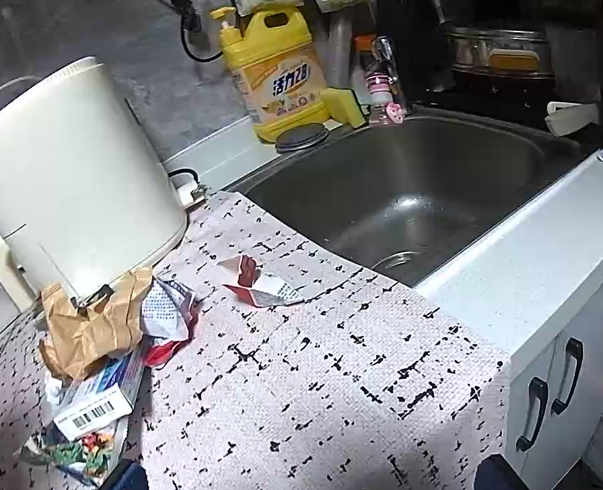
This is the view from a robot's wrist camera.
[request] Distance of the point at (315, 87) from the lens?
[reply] 66.0 cm.
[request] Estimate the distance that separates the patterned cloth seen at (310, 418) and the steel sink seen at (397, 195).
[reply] About 48.3 cm apart.
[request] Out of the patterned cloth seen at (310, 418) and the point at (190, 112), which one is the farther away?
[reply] Farther: the point at (190, 112)
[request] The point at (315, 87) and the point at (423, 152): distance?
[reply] About 20.6 cm, straight-line.
